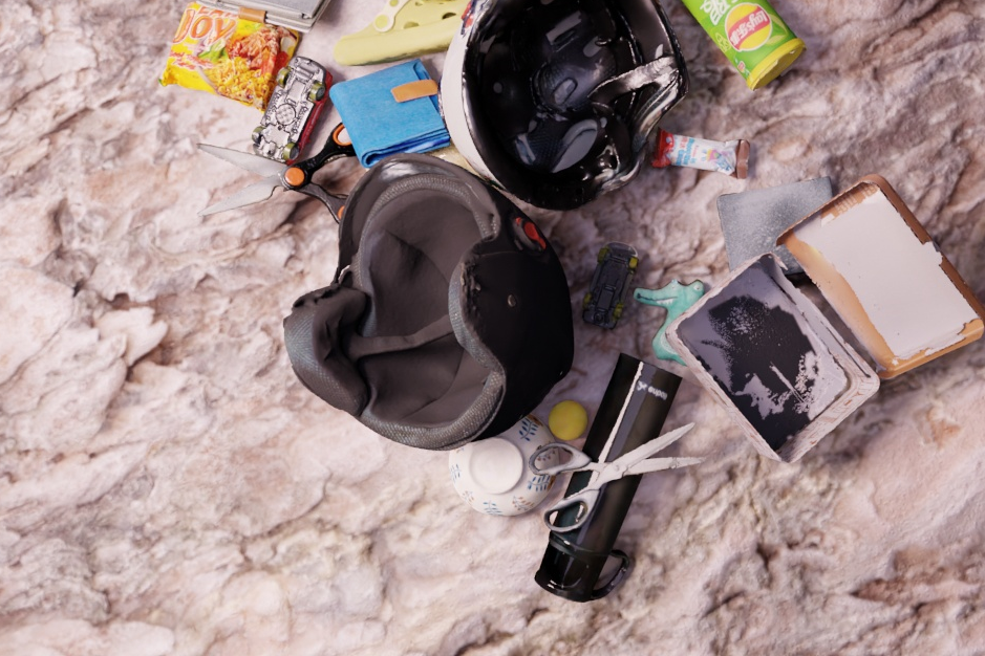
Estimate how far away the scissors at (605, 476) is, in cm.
92.2
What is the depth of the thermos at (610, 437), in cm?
96.9
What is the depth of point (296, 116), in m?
1.01
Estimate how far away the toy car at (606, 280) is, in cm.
99.7
